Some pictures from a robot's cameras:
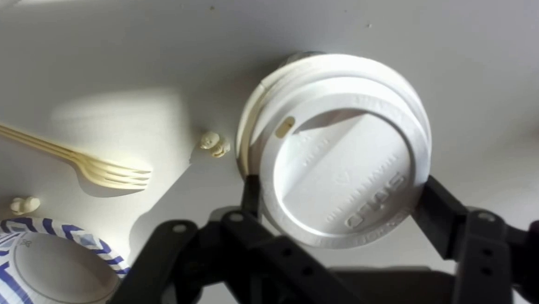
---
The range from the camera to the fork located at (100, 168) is 283 mm.
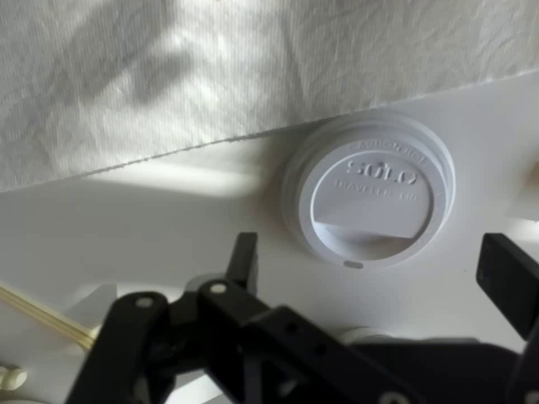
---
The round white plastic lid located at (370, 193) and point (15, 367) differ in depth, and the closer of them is the round white plastic lid located at (370, 193).
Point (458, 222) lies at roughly 227 mm from the camera.
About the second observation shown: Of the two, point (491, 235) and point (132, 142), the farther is point (132, 142).
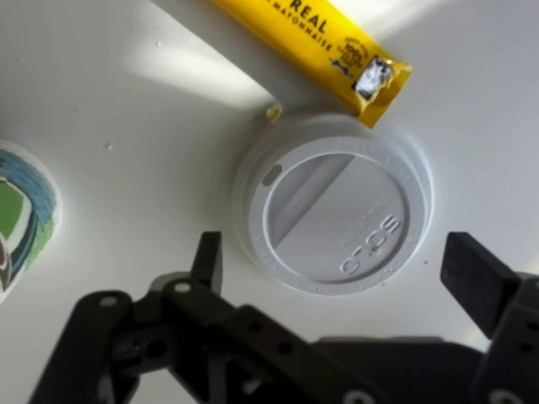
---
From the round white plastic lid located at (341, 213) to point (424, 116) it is 55 mm.
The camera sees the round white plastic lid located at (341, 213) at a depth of 194 mm.
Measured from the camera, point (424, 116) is 179 mm away.
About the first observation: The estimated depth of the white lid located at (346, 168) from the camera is 149 mm.
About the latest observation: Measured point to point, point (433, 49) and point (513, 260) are 111 mm apart.
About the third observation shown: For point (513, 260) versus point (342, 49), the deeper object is point (513, 260).
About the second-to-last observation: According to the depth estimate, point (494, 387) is 80 mm from the camera.
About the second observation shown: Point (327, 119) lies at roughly 207 mm from the camera.
